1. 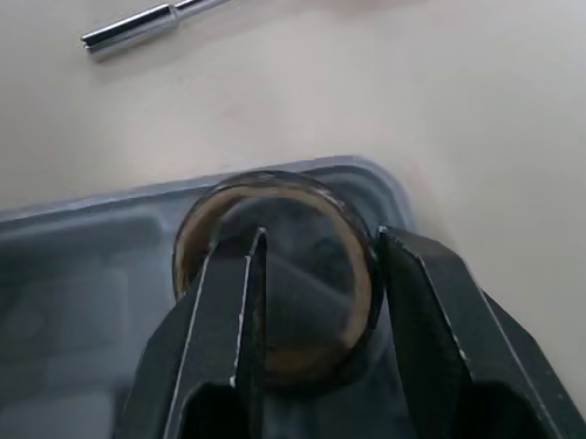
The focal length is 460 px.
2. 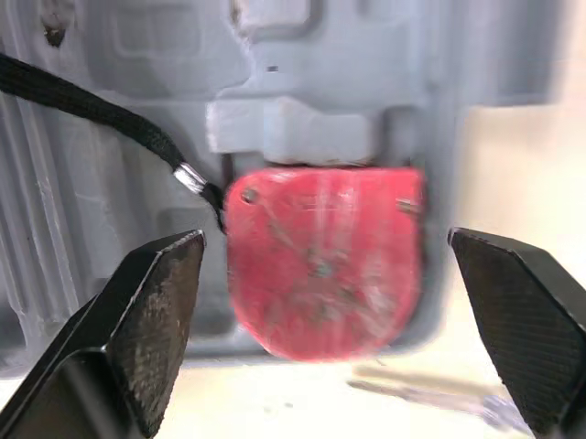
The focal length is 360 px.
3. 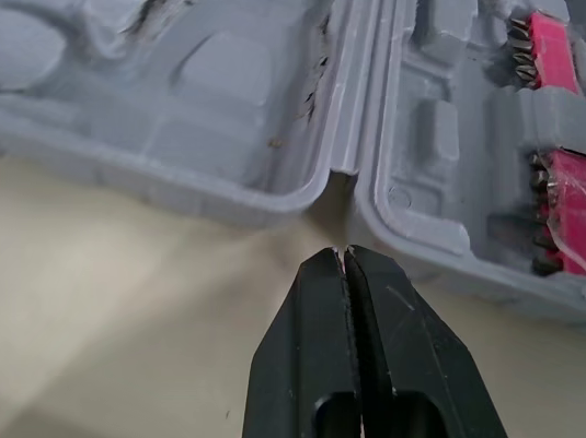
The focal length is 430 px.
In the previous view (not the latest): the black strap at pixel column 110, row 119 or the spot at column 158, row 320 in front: the spot at column 158, row 320
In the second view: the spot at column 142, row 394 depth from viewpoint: 6.4 cm
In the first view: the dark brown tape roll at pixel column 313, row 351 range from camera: 8.8 cm
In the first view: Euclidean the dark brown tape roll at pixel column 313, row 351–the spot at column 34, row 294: 6.8 cm
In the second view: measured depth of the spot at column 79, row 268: 10.6 cm
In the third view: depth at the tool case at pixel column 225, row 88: 13.4 cm
